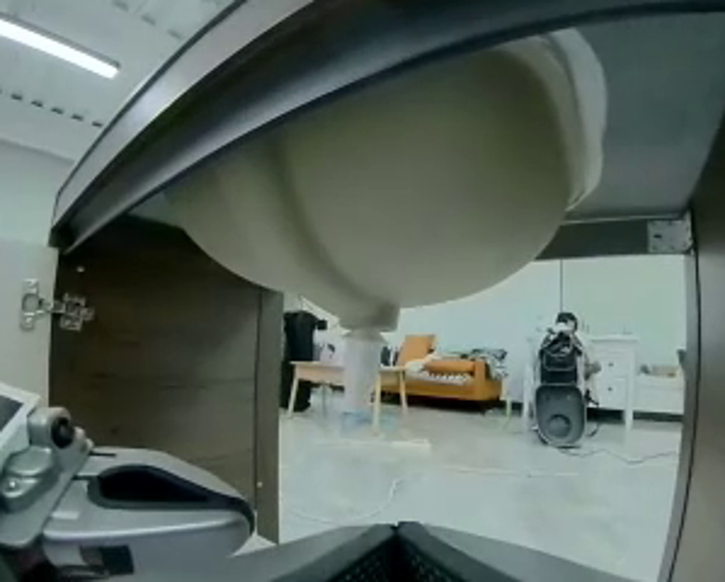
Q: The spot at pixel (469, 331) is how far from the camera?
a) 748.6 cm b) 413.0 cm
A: b)
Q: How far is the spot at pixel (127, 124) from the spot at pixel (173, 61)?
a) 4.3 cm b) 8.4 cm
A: b)
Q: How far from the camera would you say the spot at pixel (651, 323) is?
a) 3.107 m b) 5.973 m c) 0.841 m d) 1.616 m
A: a)
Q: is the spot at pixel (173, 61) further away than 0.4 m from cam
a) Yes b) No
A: b)
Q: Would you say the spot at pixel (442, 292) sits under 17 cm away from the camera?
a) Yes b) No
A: b)
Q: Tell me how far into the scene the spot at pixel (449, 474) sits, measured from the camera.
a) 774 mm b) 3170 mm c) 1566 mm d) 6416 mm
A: c)
